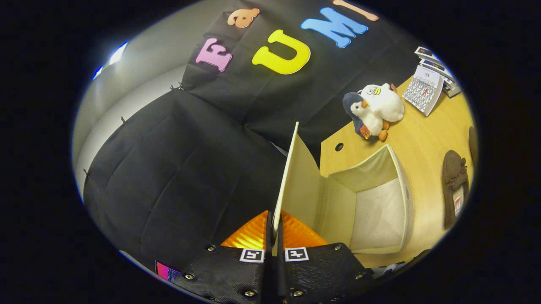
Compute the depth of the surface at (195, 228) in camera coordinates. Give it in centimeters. 51.1 centimeters
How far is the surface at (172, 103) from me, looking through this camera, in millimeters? 741 millimeters
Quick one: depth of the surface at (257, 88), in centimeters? 77.7 centimeters
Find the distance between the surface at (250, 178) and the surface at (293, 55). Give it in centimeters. 88.6 centimeters
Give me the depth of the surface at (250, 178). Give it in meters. 0.832 meters
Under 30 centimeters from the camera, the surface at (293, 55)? no
